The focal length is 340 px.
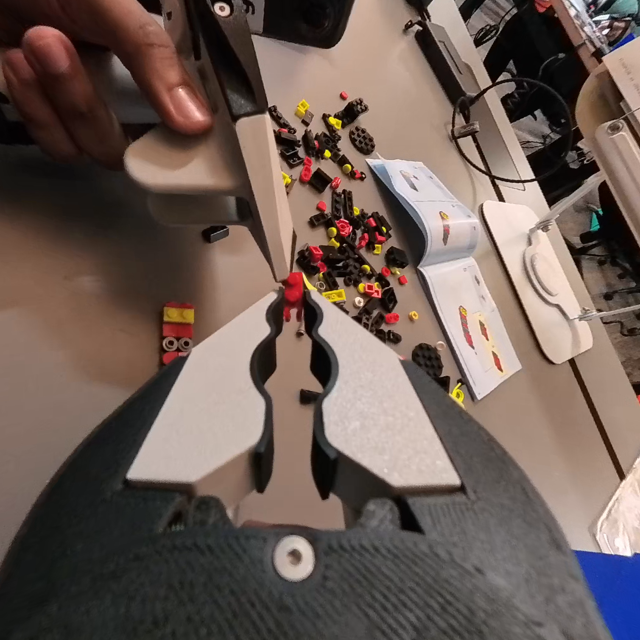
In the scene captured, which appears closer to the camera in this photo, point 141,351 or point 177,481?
point 177,481

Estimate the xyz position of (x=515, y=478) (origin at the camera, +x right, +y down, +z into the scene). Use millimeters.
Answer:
(37, 30, 68)

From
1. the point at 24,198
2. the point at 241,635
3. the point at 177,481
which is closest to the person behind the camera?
the point at 241,635

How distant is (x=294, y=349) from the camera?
23.1 centimetres

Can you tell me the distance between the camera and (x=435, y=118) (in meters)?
0.48

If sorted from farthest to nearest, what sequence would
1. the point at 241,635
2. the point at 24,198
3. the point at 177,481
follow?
the point at 24,198 → the point at 177,481 → the point at 241,635

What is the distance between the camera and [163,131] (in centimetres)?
13.5

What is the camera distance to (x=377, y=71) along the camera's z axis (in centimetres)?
42.8

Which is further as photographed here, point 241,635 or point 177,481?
point 177,481

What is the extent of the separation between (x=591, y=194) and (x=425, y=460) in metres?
4.18

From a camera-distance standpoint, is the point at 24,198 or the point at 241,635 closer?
the point at 241,635

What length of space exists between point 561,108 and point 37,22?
2.49 meters

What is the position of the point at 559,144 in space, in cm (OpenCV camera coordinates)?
(118.9, -88.3, 182.6)

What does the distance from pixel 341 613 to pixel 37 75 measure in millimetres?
188

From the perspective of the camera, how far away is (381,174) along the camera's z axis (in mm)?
348

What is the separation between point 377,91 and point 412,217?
6.74 inches

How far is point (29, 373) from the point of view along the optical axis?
145mm

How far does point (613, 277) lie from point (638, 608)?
3807 mm

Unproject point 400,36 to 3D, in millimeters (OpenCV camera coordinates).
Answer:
(111, -405, 501)

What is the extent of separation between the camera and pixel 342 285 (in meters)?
0.28

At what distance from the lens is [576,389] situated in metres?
0.45

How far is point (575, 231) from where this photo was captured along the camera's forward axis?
9.629 ft

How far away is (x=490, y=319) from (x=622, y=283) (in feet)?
12.40
